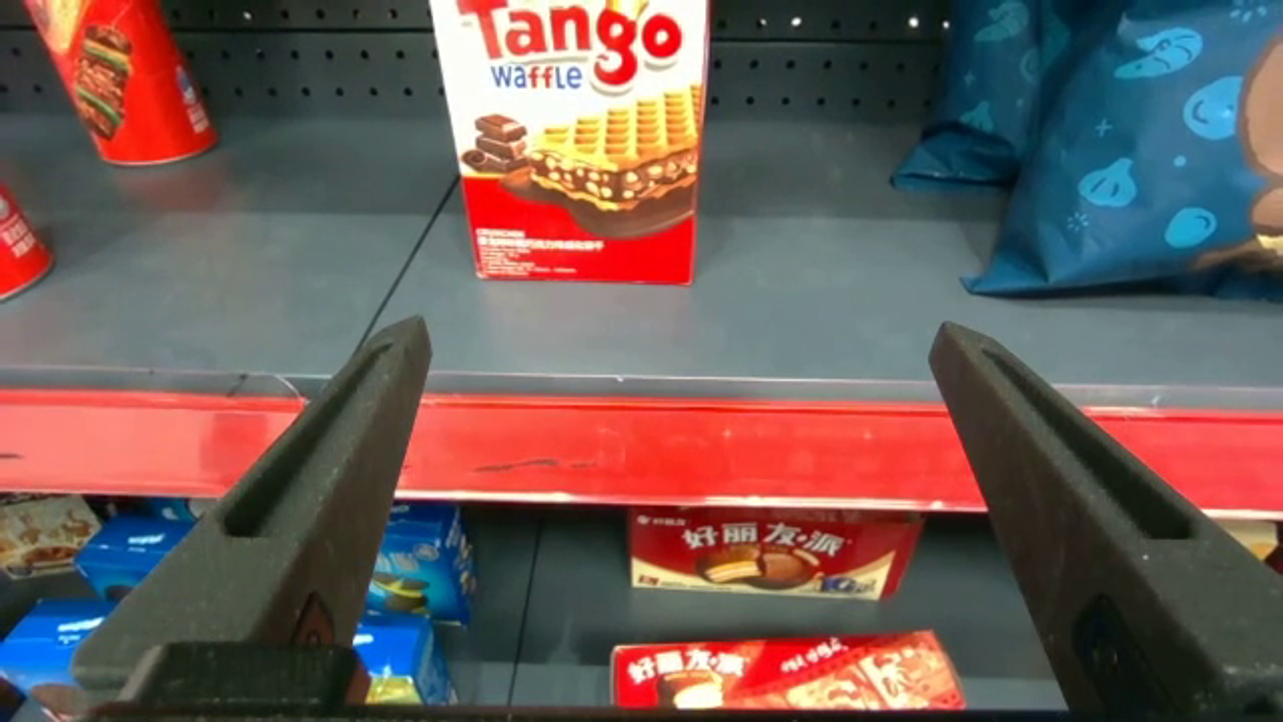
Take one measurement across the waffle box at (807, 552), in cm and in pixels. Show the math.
Physical size ≈ 26.6 cm
Endpoints: (631, 546), (911, 556)
Size in pixels = √((911 − 631)² + (556 − 546)²) = 280 px
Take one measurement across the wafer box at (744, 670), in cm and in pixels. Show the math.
Physical size ≈ 26.2 cm
Endpoints: (612, 670), (953, 670)
Size in pixels = 953 − 612 = 341 px
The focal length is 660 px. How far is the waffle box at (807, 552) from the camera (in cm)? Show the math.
Distance from the camera = focal length × physical size ÷ size in pixels = 660 × 26.6 ÷ 280 = 62.7 cm
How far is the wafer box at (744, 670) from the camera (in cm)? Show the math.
Distance from the camera = focal length × physical size ÷ size in pixels = 660 × 26.2 ÷ 341 = 50.7 cm
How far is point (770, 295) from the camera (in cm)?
30.6
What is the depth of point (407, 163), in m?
0.42
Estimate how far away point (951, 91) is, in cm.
39.3
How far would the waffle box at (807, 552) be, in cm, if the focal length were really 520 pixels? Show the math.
Distance from the camera = focal length × physical size ÷ size in pixels = 520 × 26.6 ÷ 280 = 49.4 cm
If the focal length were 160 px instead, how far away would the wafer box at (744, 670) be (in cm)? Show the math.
Distance from the camera = focal length × physical size ÷ size in pixels = 160 × 26.2 ÷ 341 = 12.3 cm
